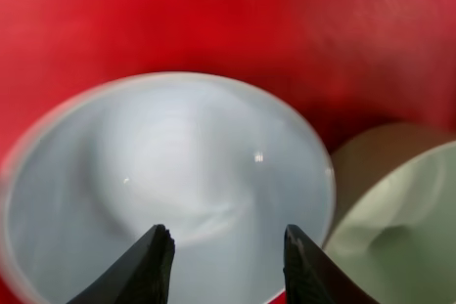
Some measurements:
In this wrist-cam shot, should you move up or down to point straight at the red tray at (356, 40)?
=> up
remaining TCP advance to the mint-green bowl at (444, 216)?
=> 7.7 cm
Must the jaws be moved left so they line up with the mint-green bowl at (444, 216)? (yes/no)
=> no
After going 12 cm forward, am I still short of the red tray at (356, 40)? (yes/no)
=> no
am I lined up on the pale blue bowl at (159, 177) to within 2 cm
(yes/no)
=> no
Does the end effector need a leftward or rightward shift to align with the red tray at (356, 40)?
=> right
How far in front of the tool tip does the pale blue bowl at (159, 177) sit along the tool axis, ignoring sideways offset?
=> 5.7 cm
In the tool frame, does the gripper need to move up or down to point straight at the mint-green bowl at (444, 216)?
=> down
